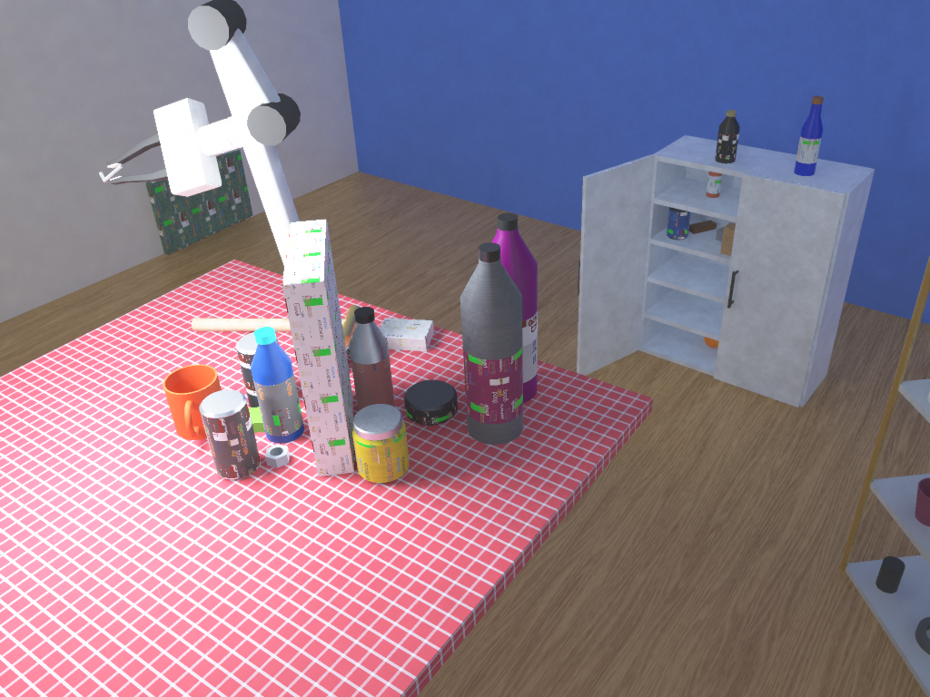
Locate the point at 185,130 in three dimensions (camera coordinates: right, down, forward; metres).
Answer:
(-0.416, -0.326, 1.213)

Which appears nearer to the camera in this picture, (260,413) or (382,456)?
(382,456)

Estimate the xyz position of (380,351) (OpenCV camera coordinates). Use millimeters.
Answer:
(-129, 5, 1239)

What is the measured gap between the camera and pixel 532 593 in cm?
215.3

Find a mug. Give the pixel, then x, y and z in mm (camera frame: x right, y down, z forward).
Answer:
[191,401], at (-419, 81, 1244)

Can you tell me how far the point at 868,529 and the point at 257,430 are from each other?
1811 millimetres

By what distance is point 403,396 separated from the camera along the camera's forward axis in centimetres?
136.1

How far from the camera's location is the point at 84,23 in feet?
11.216

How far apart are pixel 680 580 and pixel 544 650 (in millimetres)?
431

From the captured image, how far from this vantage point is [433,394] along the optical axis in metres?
1.301

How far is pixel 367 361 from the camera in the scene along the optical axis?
1240 millimetres

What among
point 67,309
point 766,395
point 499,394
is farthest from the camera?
point 67,309

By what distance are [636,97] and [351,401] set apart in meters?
2.692

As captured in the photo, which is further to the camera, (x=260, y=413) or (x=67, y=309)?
(x=67, y=309)

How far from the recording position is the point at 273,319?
60.88 inches

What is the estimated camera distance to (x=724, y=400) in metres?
2.824

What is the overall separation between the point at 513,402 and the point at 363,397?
0.242 metres

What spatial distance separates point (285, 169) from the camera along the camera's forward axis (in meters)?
4.486
